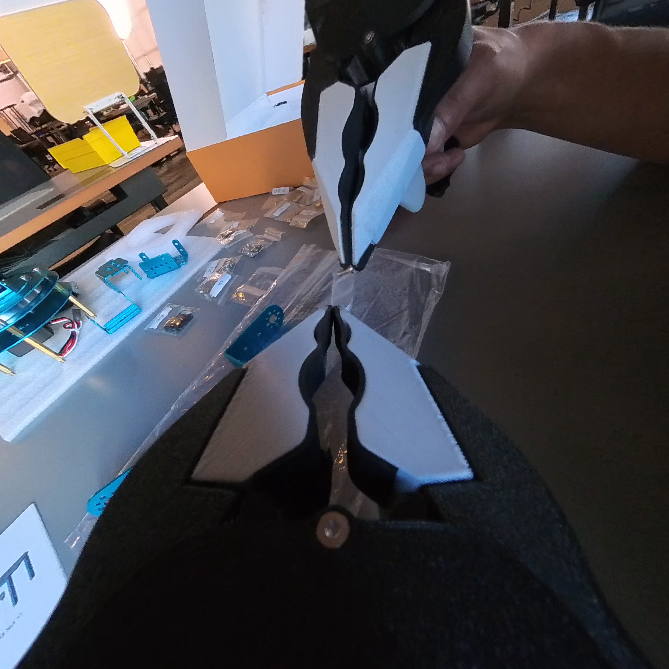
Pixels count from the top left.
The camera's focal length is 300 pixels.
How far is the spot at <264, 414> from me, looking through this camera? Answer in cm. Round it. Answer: about 8 centimetres
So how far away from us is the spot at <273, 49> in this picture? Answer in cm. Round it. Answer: about 61 centimetres
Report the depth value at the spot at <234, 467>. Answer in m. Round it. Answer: about 0.07 metres
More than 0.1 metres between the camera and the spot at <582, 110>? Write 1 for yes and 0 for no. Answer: 1
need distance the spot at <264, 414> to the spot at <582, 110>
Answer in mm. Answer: about 324 millimetres
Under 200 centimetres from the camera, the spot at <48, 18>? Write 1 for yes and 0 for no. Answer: 1
